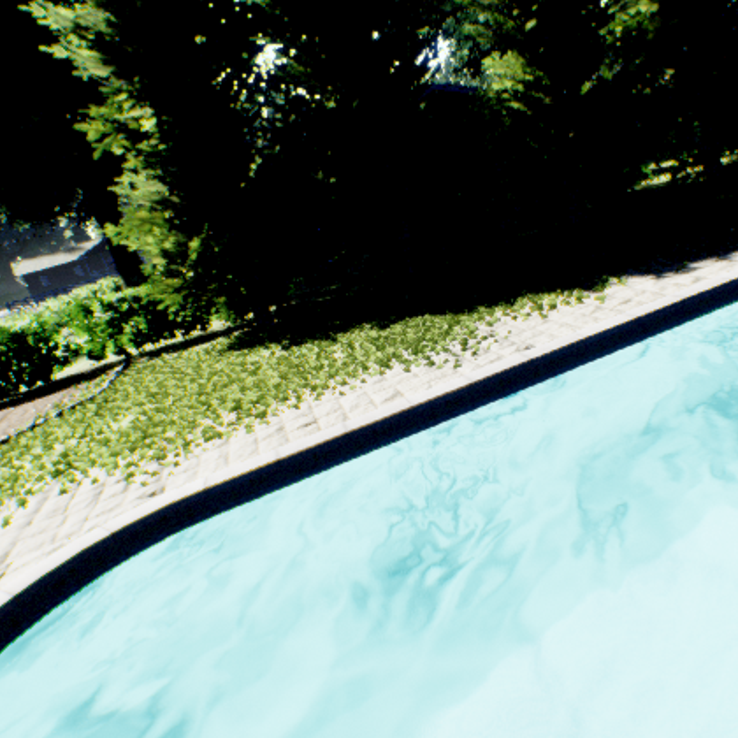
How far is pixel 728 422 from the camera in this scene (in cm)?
817

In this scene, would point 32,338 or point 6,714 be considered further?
point 32,338

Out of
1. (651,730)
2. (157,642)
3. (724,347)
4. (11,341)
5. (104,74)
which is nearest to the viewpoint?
(651,730)

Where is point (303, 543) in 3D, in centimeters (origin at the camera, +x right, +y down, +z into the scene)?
(-75, 210, 704)

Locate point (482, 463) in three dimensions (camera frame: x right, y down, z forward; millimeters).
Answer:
(1524, 1229, 7343)

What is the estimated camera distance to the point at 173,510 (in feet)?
21.5

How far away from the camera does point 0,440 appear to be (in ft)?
37.2

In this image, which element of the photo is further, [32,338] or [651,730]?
[32,338]

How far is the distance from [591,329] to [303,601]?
513cm

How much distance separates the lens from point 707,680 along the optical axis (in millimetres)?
5275

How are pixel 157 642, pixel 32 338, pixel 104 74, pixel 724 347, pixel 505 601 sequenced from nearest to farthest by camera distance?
pixel 157 642 < pixel 505 601 < pixel 724 347 < pixel 104 74 < pixel 32 338

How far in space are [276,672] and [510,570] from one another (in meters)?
3.26

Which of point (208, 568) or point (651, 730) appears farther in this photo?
point (208, 568)

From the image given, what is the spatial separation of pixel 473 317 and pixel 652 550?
185 inches

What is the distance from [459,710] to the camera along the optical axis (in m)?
6.12

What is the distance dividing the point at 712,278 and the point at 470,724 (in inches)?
264

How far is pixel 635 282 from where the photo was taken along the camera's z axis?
8.92 metres

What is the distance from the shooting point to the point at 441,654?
271 inches

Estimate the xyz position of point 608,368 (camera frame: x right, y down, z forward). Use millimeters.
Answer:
(3335, -17, 7453)

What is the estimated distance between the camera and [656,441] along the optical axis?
312 inches

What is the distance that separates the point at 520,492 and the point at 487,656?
206 cm

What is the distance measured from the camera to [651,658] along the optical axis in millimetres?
5722

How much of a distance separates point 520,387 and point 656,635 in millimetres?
3158
